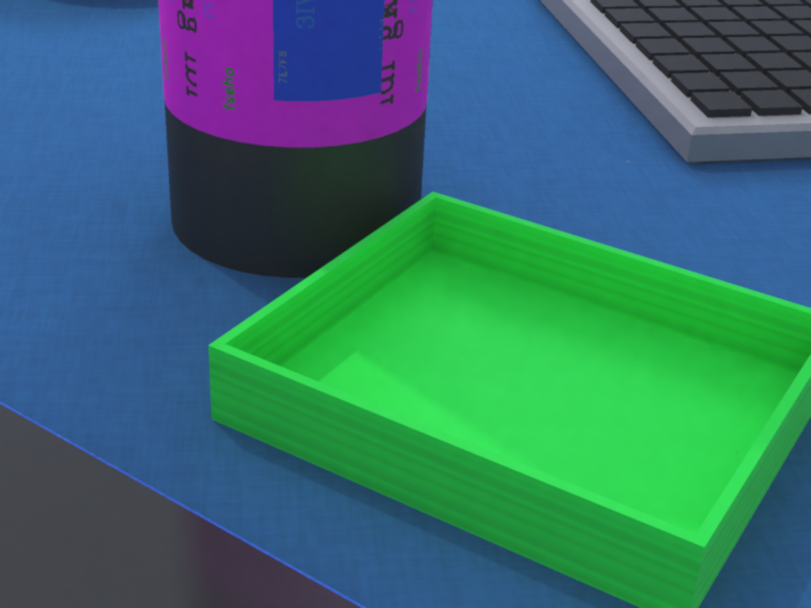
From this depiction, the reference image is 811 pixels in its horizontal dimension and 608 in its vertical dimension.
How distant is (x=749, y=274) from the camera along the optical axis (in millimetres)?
365

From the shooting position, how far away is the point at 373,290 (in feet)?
1.108

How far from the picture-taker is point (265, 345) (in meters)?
0.298

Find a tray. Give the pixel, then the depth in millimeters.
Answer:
[534,391], 303 millimeters

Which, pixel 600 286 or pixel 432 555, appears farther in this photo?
pixel 600 286

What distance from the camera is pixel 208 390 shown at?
0.992 ft

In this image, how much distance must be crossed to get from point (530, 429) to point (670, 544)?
0.199ft

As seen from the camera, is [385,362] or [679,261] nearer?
[385,362]

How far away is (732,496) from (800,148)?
0.733 ft

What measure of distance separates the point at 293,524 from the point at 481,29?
333 mm

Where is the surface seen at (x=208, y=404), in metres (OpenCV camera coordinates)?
(-0.047, 0.024, 0.297)

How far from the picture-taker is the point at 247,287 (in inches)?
13.60

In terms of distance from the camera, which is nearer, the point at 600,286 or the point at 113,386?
the point at 113,386

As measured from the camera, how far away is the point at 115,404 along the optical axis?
29.6 centimetres

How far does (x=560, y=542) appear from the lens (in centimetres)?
25.0

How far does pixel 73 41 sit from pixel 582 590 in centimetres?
35.1

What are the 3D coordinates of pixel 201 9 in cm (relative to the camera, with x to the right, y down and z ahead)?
(-5.2, -7.5, 31.9)

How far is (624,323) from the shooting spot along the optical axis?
333 millimetres
